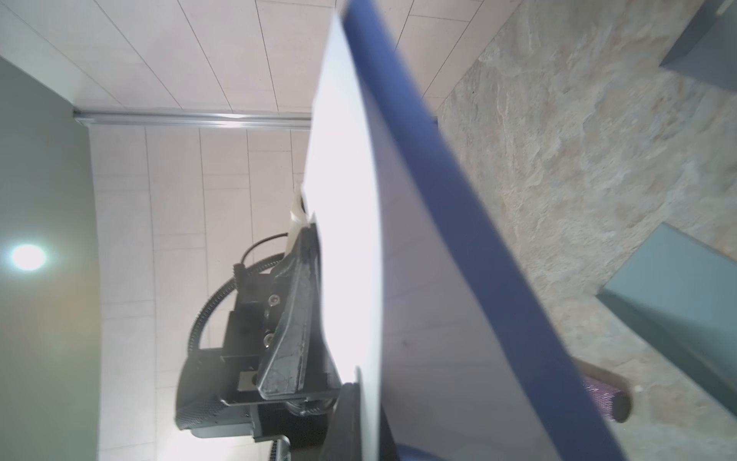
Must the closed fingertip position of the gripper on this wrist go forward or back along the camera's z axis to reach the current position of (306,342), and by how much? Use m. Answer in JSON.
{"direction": "forward", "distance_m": 0.045}

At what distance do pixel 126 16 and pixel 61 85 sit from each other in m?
0.272

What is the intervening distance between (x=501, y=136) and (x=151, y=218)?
0.840 m

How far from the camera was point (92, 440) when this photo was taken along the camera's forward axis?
23.04 inches

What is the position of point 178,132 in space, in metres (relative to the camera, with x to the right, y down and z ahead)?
(-0.470, -0.276, 0.679)

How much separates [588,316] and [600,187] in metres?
0.170

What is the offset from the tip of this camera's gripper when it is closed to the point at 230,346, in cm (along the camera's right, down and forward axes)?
(-8.3, 1.1, 7.3)

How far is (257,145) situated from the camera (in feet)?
2.338

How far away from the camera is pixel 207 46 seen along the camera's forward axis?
0.486m

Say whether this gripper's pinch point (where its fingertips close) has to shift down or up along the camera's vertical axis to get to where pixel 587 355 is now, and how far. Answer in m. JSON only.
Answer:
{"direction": "down", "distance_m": 0.101}

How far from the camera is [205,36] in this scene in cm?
46.7

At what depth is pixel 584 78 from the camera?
35.7 cm

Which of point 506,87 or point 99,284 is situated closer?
point 506,87

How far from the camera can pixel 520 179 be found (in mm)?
475

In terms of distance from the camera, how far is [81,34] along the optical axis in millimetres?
441

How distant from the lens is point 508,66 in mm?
484

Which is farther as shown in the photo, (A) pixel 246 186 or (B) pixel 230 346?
(A) pixel 246 186

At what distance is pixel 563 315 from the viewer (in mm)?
410

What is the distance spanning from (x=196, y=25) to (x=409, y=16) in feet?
1.226

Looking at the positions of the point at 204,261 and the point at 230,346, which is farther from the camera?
the point at 204,261

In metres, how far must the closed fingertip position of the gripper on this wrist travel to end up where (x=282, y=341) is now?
0.065

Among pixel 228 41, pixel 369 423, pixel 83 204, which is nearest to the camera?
pixel 369 423

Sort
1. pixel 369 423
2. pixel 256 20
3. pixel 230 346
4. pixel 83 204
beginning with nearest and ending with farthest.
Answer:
pixel 369 423, pixel 230 346, pixel 256 20, pixel 83 204

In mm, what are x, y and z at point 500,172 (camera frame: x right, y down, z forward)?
(291, -136, 521)

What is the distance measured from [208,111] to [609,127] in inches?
31.71

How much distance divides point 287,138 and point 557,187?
63.5 centimetres

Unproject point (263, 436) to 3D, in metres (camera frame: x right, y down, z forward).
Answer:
(-0.074, 0.141, 0.203)
